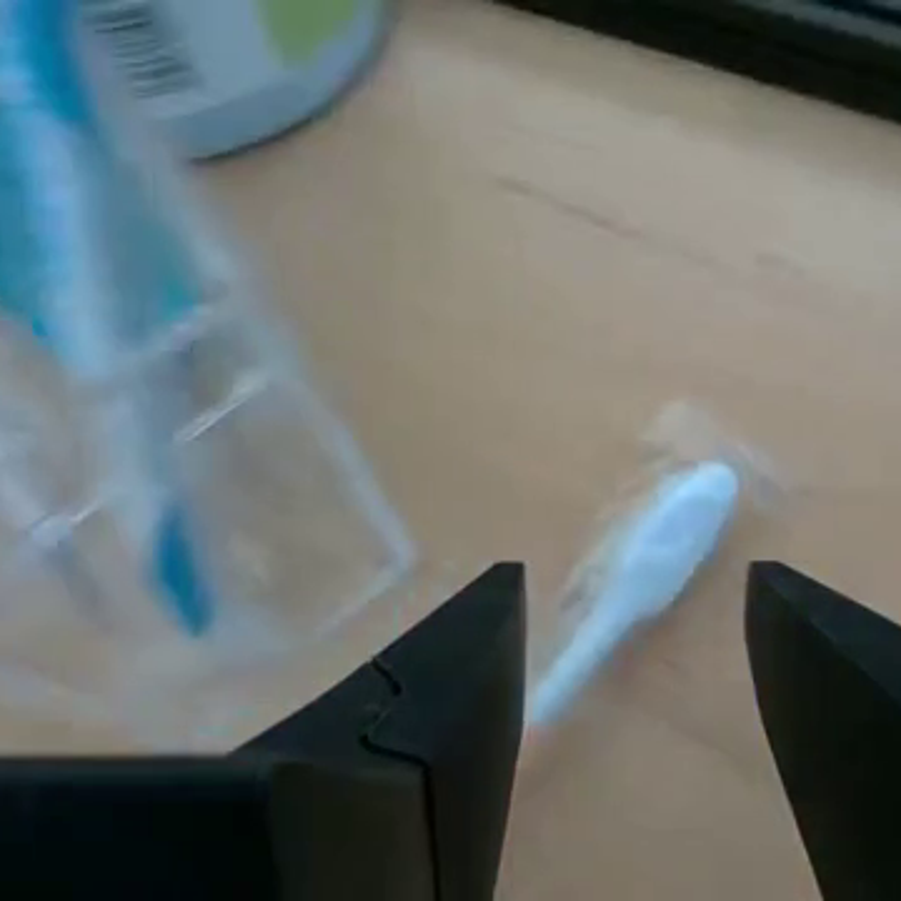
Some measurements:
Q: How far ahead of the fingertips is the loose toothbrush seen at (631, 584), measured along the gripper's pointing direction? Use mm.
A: It's 30 mm.
